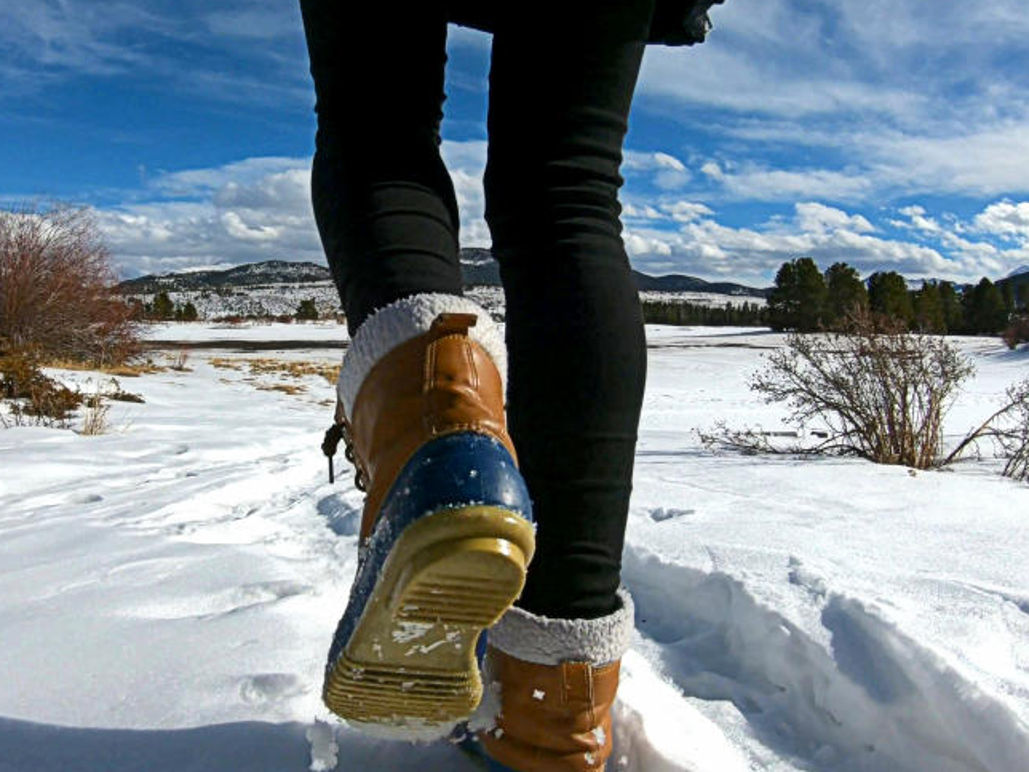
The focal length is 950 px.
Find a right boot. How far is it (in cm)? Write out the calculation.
Location: (427, 515)
Edges: (414, 736), (437, 294)
Size in pixels = √((437 − 414)² + (736 − 294)²) = 443 px
Actual size ≈ 27.0 cm
Distance = focal length × actual size ÷ size in pixels = 950 × 27.0 ÷ 443 = 57.9 cm
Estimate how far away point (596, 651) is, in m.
0.63
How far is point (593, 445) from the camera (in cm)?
63.1
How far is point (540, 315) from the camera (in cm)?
63.7
